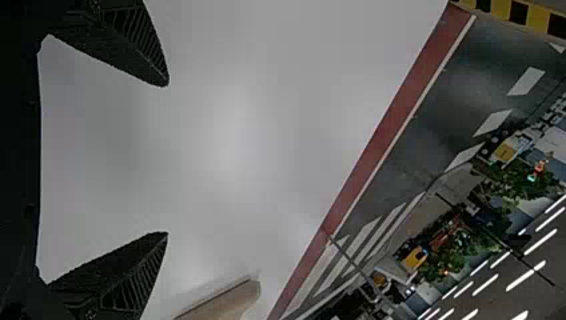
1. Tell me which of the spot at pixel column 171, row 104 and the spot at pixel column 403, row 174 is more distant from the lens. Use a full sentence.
Ranking the spot at pixel column 171, row 104 and the spot at pixel column 403, row 174 by depth, the farther comes out as the spot at pixel column 403, row 174.
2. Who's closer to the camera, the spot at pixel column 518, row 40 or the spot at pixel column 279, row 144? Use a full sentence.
Of the spot at pixel column 518, row 40 and the spot at pixel column 279, row 144, the one in front from the camera's view is the spot at pixel column 279, row 144.
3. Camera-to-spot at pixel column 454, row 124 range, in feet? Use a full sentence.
The picture puts the spot at pixel column 454, row 124 at a depth of 13.5ft.
